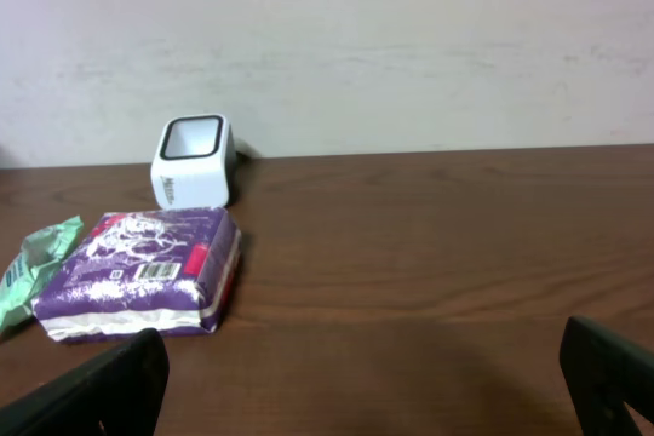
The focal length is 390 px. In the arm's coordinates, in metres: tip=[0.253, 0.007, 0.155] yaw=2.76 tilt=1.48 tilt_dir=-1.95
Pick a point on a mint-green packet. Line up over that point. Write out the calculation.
Mint-green packet: at (50, 244)
Where the gripper would land: below the picture
Error right in the picture ≈ -0.295 m
Error up in the picture ≈ 0.239 m
Picture right, in the arm's axes = (cos(yaw), sin(yaw)) = (cos(2.76), sin(2.76)) = (-0.928, 0.372)
Picture up, in the arm's axes = (-sin(yaw), cos(yaw)) = (-0.372, -0.928)
Move = error right * picture right + error up * picture up = -0.295 * (-0.928, 0.372) + 0.239 * (-0.372, -0.928) = (0.185, -0.332) m
Target = tip + move = (0.253, 0.007) + (0.185, -0.332) = (0.438, -0.325) m
Length of the move = sqrt(0.185^2 + (-0.332)^2) = 0.380 m
Lined up before moving (within 0.02 m)? 0.380 >= 0.02, so no
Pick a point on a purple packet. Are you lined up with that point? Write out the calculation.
Purple packet: at (144, 276)
Where the gripper would land: below the picture
Error right in the picture ≈ -0.166 m
Error up in the picture ≈ 0.169 m
Picture right, in the arm's axes = (cos(yaw), sin(yaw)) = (cos(2.76), sin(2.76)) = (-0.928, 0.372)
Picture up, in the arm's axes = (-sin(yaw), cos(yaw)) = (-0.372, -0.928)
Move = error right * picture right + error up * picture up = -0.166 * (-0.928, 0.372) + 0.169 * (-0.372, -0.928) = (0.091, -0.219) m
Target = tip + move = (0.253, 0.007) + (0.091, -0.219) = (0.344, -0.212) m
Length of the move = sqrt(0.091^2 + (-0.219)^2) = 0.237 m
Lined up (within 0.02 m)? 0.237 >= 0.02, so no
